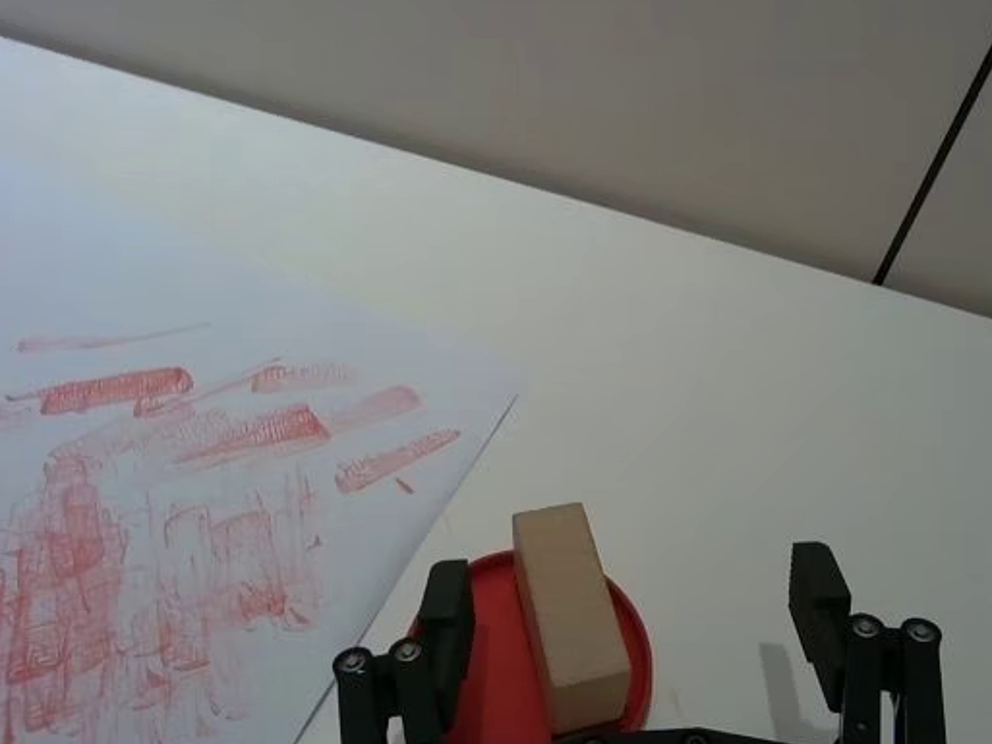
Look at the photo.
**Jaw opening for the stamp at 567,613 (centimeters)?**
About 1.9 centimeters, judging by the image.

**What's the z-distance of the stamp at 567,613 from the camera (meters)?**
I'd say 0.170 meters.

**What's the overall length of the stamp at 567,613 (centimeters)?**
5.2 centimeters.

